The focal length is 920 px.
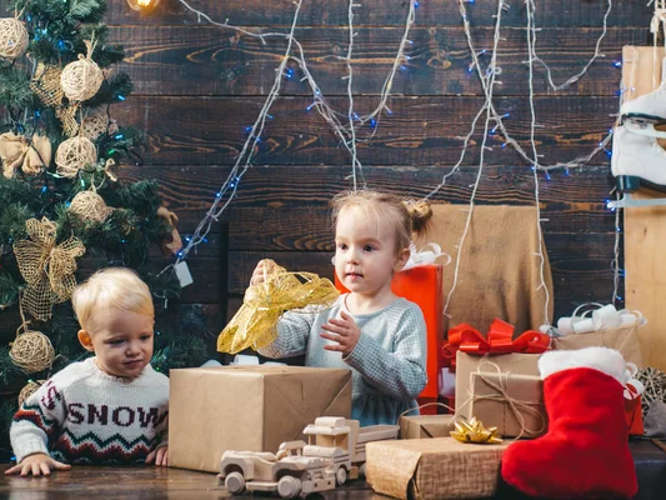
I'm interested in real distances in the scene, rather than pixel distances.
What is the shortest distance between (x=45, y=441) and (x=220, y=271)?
1.53 metres

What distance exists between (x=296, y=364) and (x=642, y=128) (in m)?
1.42

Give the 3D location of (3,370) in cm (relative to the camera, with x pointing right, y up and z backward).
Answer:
(-91, -33, -254)

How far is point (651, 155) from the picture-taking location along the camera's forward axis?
310 centimetres

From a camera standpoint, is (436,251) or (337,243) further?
(436,251)

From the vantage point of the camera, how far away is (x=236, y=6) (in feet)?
10.6

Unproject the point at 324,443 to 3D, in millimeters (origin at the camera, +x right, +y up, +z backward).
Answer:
(-14, -309, -1467)

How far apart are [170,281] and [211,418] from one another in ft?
4.24

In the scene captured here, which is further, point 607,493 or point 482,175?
point 482,175

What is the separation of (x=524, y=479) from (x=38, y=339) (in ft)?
5.23

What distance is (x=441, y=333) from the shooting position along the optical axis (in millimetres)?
2698

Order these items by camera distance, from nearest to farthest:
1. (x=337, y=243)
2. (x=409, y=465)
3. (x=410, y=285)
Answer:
(x=409, y=465) → (x=337, y=243) → (x=410, y=285)

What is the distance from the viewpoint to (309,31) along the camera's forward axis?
10.6 ft

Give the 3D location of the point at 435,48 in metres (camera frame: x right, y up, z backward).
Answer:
(0.36, 0.71, -3.21)

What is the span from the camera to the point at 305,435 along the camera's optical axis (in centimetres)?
157

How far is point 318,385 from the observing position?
5.18ft

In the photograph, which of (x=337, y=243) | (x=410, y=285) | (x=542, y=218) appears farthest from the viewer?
(x=542, y=218)

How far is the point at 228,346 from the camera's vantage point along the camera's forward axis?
1.82 metres

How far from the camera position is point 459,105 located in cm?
321

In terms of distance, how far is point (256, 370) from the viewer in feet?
5.25

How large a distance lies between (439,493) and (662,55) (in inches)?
91.2

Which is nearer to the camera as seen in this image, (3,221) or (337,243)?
(337,243)

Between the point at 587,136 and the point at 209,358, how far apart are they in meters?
1.52
